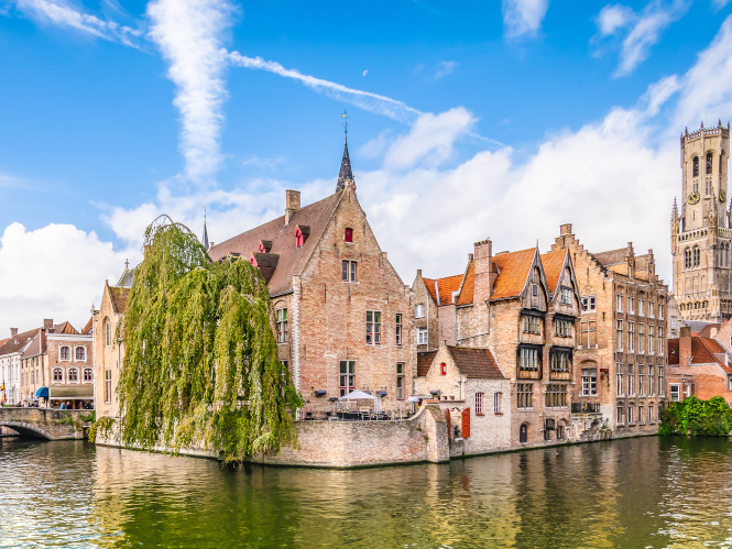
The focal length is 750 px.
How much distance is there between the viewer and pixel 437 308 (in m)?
51.8

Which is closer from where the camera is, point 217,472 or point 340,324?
point 217,472

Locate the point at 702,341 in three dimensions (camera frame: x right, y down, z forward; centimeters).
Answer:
(2995, 598, 6780)

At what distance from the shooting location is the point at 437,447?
126 ft

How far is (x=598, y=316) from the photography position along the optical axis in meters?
56.6

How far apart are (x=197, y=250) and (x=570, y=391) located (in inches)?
1080

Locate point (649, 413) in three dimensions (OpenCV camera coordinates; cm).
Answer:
(2229, 1090, 5969)

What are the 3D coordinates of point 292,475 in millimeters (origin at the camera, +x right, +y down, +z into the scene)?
(-3361, 9169, 33960)

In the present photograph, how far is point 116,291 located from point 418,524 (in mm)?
36179

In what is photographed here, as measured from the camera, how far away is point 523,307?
46.0 m

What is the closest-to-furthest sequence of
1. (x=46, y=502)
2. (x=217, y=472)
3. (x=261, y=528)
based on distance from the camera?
1. (x=261, y=528)
2. (x=46, y=502)
3. (x=217, y=472)

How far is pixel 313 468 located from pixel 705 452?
25.0 m

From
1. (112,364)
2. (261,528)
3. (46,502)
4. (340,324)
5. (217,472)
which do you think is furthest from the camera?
(112,364)

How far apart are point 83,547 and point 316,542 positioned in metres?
6.77

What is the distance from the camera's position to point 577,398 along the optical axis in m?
54.4

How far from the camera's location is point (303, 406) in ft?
127

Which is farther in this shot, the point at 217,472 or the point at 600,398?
the point at 600,398

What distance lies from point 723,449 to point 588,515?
27.1m

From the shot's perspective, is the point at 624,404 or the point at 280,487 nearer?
the point at 280,487

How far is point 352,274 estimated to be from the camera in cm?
4463

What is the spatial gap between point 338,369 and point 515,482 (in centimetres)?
1351

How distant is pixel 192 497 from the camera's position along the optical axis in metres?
28.6

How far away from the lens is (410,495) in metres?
29.2
